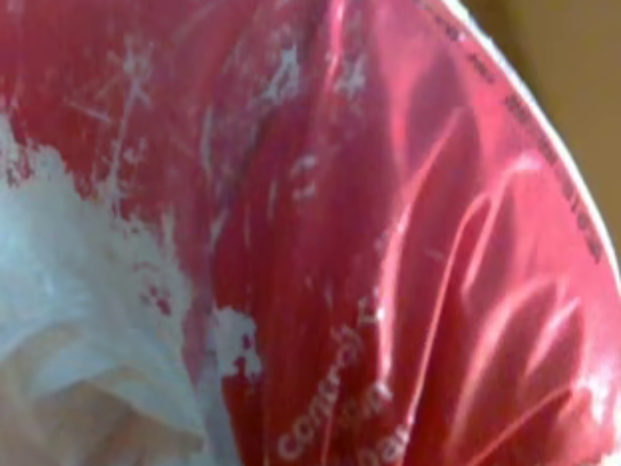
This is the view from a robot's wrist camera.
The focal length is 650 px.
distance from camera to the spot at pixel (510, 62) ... 1010 millimeters
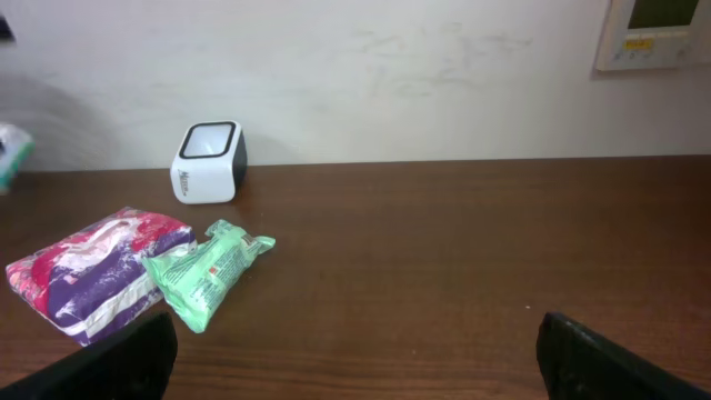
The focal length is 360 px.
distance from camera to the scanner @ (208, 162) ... 509 millimeters
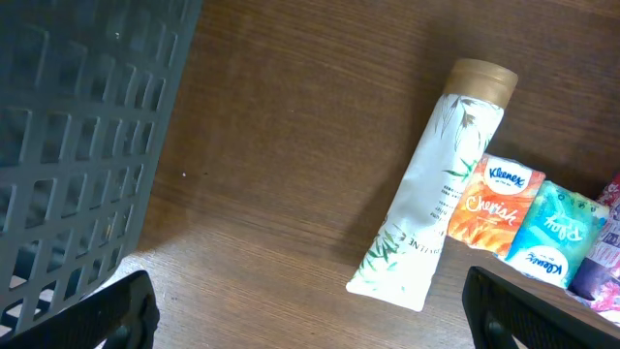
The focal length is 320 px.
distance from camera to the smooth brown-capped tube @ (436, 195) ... 246 millimeters
